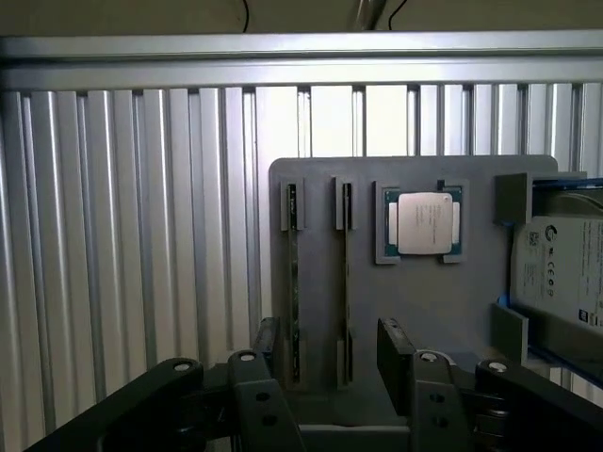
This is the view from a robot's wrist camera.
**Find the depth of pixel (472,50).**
265mm

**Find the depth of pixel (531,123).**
271mm

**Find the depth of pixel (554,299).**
220mm

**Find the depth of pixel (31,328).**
277mm

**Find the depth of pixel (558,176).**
218mm

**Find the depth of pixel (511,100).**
270mm

